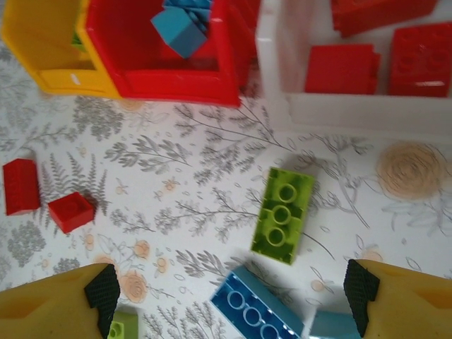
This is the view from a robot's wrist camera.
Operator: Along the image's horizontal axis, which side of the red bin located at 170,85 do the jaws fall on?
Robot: Right
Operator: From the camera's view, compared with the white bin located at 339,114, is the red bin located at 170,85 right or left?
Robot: Left
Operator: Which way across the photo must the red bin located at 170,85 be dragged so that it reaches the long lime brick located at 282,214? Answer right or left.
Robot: Right
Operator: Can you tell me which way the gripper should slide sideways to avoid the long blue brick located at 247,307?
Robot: Left
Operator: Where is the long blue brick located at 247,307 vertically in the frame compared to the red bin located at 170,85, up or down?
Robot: Down
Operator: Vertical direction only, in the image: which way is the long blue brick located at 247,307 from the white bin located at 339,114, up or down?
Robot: Down
